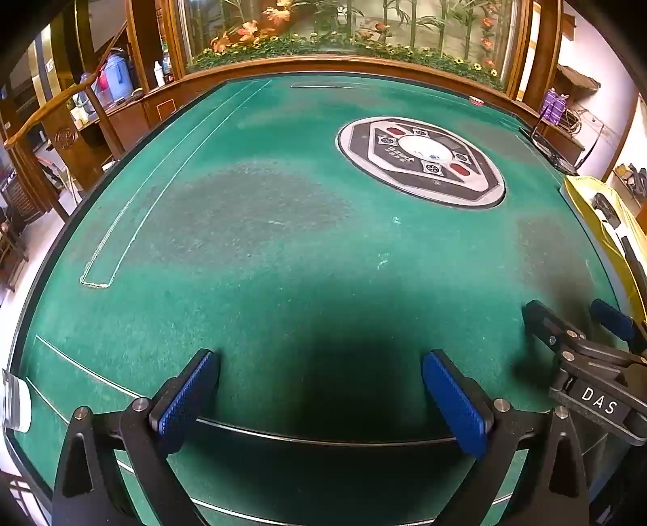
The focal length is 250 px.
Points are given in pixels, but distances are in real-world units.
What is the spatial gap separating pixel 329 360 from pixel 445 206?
5.91 inches

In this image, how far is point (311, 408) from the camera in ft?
0.338

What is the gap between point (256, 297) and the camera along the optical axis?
0.135m

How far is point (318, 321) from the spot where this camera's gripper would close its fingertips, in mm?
14

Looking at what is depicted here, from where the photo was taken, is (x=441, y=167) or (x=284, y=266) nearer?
(x=284, y=266)

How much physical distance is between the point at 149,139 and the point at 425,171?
0.396m

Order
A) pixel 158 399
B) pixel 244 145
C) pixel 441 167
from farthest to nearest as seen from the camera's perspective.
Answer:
pixel 244 145, pixel 441 167, pixel 158 399

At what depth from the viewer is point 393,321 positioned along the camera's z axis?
12.6 centimetres

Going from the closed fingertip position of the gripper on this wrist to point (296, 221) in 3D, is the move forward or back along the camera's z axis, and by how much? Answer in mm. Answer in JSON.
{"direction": "forward", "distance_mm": 36}

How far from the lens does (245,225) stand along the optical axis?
165 millimetres

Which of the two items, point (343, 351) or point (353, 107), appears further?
point (353, 107)

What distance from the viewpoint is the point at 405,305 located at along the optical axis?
0.430 ft

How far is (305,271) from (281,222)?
45mm

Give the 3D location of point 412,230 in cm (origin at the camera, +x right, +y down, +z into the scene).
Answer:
(6.5, -3.4, 16.2)

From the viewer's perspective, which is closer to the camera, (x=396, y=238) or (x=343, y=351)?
(x=343, y=351)

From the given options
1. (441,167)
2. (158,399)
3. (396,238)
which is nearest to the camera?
(158,399)

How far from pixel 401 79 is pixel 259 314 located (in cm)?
63.4

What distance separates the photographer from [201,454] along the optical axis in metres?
0.087

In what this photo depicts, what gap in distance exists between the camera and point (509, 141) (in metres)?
0.292

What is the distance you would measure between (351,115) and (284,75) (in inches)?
13.81

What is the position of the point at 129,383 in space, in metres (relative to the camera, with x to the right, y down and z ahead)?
(-0.110, 0.060, 0.103)

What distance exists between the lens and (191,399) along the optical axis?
0.079 m

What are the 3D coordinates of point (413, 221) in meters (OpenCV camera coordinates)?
(0.067, -0.041, 0.166)

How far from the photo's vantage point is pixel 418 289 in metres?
0.136

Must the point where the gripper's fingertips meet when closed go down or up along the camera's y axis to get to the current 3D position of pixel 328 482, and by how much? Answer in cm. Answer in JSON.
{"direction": "down", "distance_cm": 5.5}

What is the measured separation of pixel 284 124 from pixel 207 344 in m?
0.267

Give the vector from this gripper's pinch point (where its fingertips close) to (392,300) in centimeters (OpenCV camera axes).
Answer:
(4.0, -2.3, 0.2)
